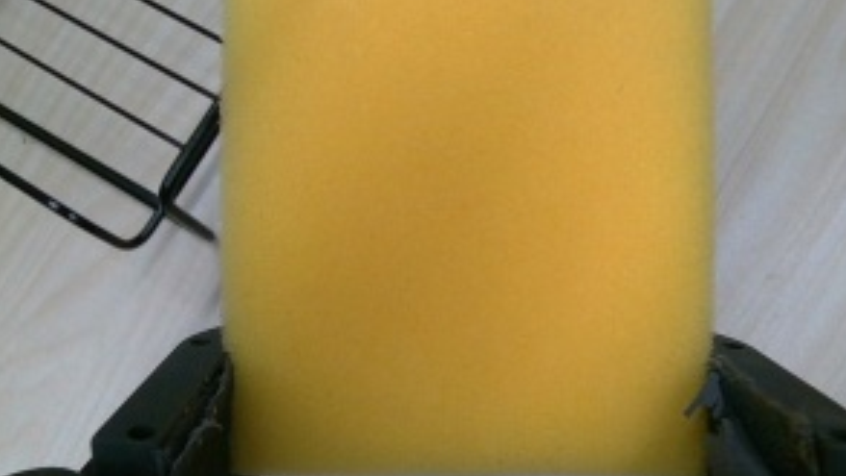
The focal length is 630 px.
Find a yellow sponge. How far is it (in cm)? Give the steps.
Pixel: (466, 148)
Opposite edges: (226, 233), (711, 233)
Span in the image = 711 − 226 = 485 px
True span ≈ 6.1 cm
Distance = focal length × true span / span in the image = 630 × 6.1 / 485 = 7.9 cm
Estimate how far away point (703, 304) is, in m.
0.08
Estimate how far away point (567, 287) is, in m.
0.08
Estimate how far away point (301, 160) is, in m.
0.08
